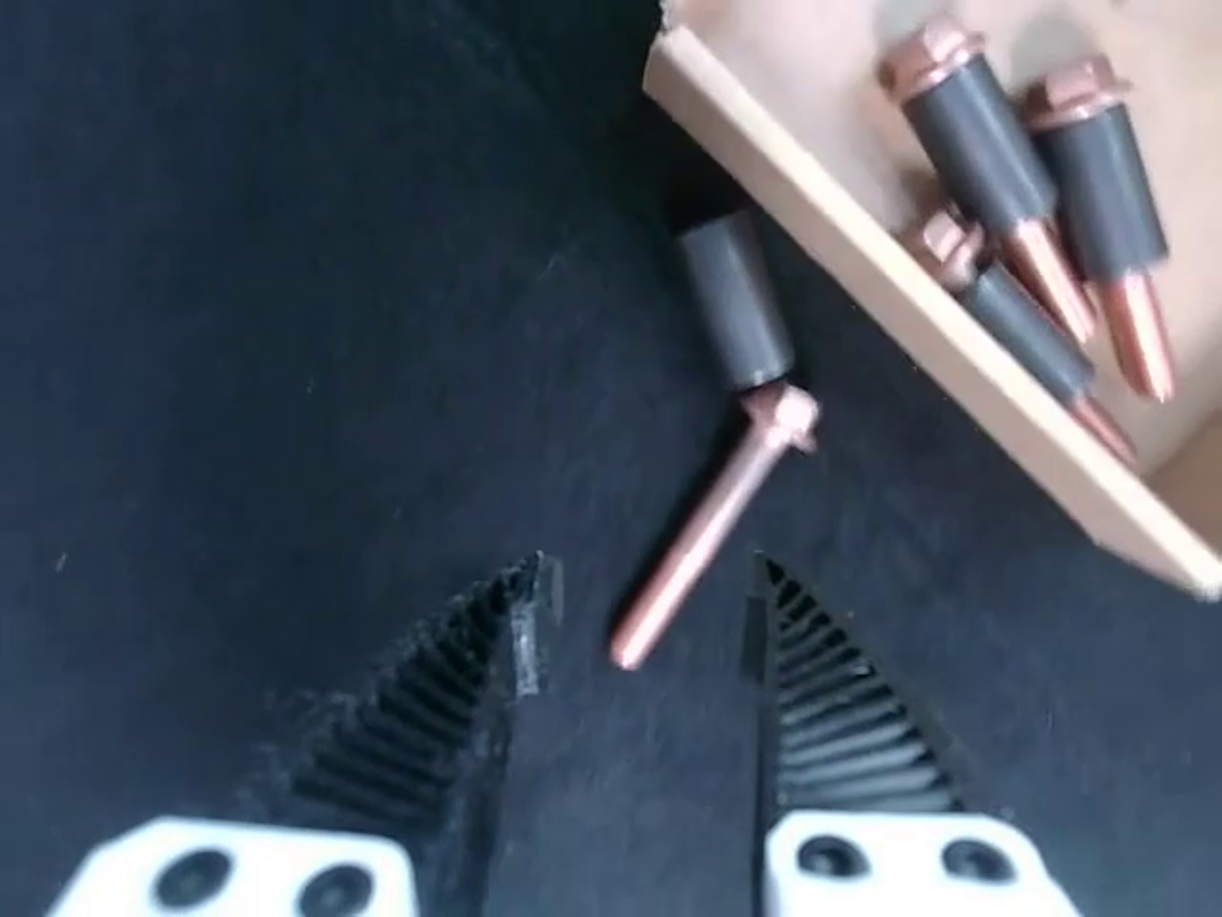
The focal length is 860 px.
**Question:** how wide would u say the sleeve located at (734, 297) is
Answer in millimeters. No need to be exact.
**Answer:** The physical width of the sleeve located at (734, 297) comes out to 16 millimetres.

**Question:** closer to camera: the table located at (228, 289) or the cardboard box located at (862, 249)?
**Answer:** From the camera's viewpoint, the closer of the table located at (228, 289) and the cardboard box located at (862, 249) is the cardboard box.

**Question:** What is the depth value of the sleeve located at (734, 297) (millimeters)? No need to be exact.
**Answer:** The camera sees the sleeve located at (734, 297) at a depth of 190 millimetres.

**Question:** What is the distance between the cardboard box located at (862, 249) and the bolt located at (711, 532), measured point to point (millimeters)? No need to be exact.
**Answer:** The distance separating the cardboard box located at (862, 249) and the bolt located at (711, 532) is roughly 77 millimetres.

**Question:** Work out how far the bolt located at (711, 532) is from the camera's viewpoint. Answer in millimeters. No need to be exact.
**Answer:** The distance between the lens and the bolt located at (711, 532) is 204 millimetres.

